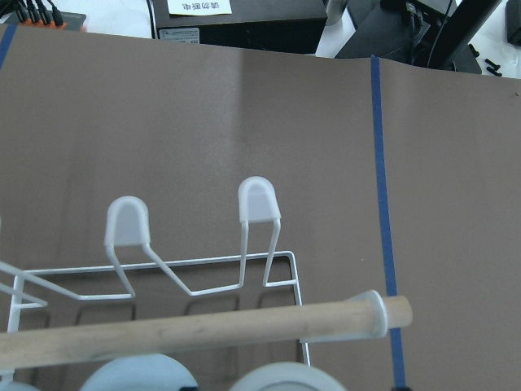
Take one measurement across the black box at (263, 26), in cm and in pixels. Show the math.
Physical span ~ 22.1 cm
Edge pixels: (156, 26), (323, 26)
Span in pixels = 323 - 156 = 167 px
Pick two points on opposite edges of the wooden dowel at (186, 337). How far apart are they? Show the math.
Physical span ~ 1.3 cm
Edge pixels: (184, 316), (188, 350)
Span in pixels = sqrt((188 - 184)**2 + (350 - 316)**2) = 34 px
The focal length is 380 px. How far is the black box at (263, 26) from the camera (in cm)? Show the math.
Depth = focal length * physical span / span in pixels = 380 * 22.1 / 167 = 50.3 cm
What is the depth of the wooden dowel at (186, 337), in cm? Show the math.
Depth = focal length * physical span / span in pixels = 380 * 1.3 / 34 = 14.5 cm
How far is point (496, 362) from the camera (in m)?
0.332
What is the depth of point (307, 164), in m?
0.380
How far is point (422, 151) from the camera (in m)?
0.403
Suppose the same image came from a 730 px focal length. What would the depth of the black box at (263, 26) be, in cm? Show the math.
Depth = focal length * physical span / span in pixels = 730 * 22.1 / 167 = 96.6 cm
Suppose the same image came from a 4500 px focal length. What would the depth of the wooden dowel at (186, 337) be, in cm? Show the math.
Depth = focal length * physical span / span in pixels = 4500 * 1.3 / 34 = 172.1 cm
